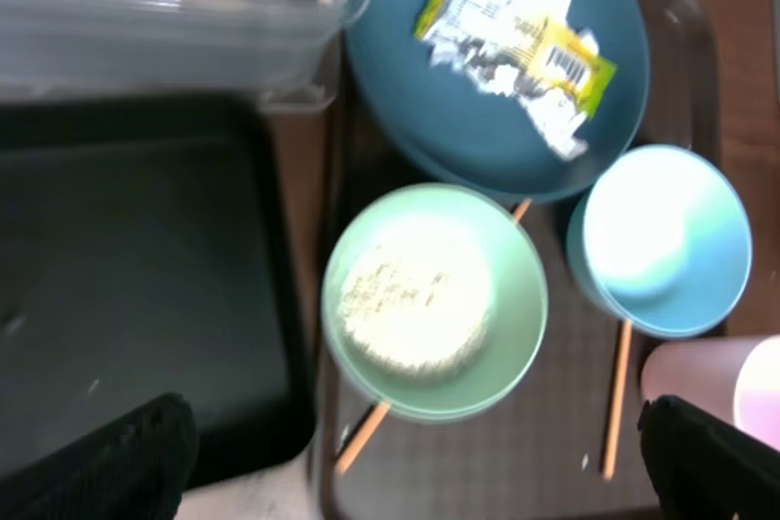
**Question:** If this photo were printed as a transparency, would the black tray @ (112, 294) appear on the left or right when viewed face-up?
**Answer:** Left

**Question:** If the gripper moved sideways into the pinkish-white cup, which side of the gripper, left or right, would trail behind the contact, as the camera sees it?
**Answer:** Left

**Question:** If I slice the image with a vertical cut through the gripper, which piece, left or right, would contain the pinkish-white cup?
**Answer:** Right

